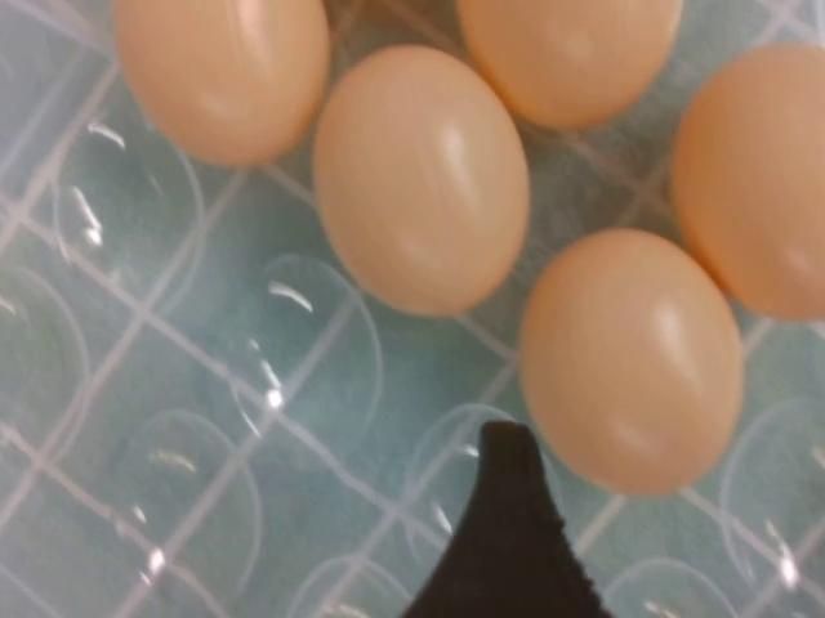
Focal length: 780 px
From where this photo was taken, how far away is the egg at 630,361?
0.153 meters

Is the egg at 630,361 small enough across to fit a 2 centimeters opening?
No

